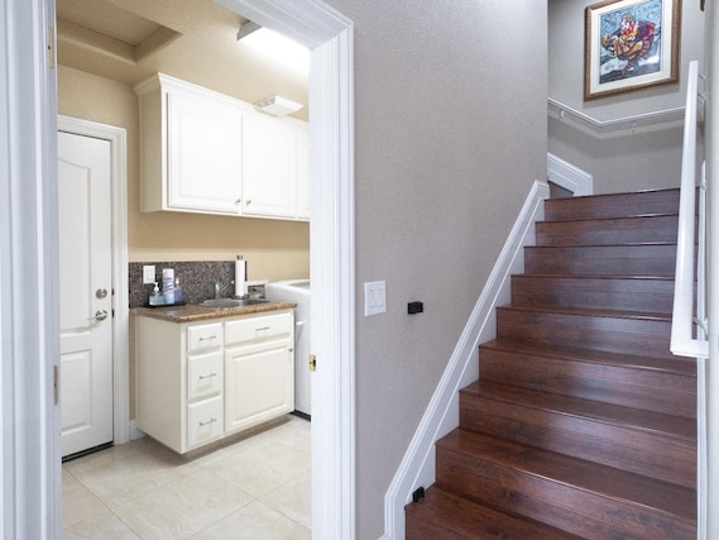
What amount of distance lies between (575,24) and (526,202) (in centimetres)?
247

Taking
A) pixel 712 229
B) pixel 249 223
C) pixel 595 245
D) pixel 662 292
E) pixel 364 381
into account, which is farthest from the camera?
pixel 249 223

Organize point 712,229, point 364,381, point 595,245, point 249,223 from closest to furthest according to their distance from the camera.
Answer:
point 712,229 → point 364,381 → point 595,245 → point 249,223

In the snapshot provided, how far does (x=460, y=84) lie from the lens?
2.08 meters

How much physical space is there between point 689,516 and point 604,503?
245mm

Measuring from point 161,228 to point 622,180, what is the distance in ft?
13.0

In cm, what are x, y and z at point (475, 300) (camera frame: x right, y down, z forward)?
(64, 17, 225)

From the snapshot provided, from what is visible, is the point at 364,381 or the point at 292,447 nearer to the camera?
the point at 364,381

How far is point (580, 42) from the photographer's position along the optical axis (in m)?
4.00

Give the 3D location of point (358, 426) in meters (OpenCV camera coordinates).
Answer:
(0.00, 0.57, 1.50)

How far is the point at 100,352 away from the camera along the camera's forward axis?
2.77m

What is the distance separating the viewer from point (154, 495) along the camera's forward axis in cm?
225

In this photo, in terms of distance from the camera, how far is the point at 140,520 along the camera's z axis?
2.04 meters

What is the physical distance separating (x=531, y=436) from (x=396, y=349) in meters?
0.79

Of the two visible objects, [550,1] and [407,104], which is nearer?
[407,104]

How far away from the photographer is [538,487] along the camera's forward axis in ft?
5.32

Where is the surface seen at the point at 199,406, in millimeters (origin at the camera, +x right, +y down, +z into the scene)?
(-1002, 853, 2593)

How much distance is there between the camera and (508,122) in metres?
2.58

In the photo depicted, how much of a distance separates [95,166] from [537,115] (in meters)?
3.06

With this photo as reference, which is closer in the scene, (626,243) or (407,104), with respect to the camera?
(407,104)

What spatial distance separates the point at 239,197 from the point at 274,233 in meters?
0.69

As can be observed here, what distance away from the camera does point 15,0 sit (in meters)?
0.74

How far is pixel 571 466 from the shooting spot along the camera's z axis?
169 cm
